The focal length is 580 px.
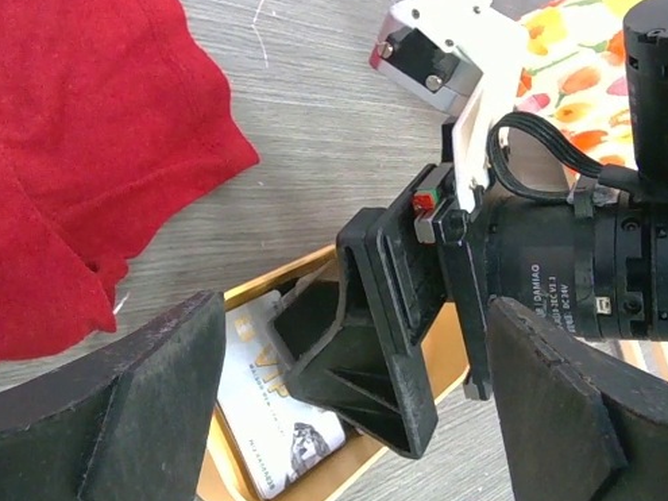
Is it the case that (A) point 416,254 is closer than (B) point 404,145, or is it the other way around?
(A) point 416,254

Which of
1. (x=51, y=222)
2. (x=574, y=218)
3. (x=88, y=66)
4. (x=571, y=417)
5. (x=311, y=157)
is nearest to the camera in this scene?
(x=571, y=417)

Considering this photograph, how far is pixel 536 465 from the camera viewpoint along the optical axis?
0.347ft

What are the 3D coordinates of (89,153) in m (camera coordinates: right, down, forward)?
(-0.110, -0.044, 0.268)

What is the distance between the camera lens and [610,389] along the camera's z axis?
8.2cm

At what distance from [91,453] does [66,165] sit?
210 mm

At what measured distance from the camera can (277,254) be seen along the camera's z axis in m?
0.328

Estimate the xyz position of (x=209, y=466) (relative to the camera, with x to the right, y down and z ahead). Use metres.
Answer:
(-0.049, 0.085, 0.234)

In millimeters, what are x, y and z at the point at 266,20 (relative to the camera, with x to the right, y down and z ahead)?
(-43, -146, 370)

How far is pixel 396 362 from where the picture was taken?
20.6 cm

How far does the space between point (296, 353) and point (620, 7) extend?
0.271m

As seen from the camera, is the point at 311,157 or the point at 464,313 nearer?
the point at 464,313

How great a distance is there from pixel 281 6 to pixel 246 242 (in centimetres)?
17.0

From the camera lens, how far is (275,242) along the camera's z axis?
32.9 centimetres

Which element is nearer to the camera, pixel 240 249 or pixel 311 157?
pixel 240 249

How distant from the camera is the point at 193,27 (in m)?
0.331

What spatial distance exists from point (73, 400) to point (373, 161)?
0.335 m

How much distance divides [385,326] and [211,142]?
0.160 m

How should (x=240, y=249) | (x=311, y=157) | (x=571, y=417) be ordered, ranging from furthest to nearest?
(x=311, y=157), (x=240, y=249), (x=571, y=417)

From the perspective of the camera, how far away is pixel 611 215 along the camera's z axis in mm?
192

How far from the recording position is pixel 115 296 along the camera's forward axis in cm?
26.5

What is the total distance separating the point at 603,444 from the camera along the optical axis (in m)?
0.076

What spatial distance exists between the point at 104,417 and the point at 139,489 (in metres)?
0.020
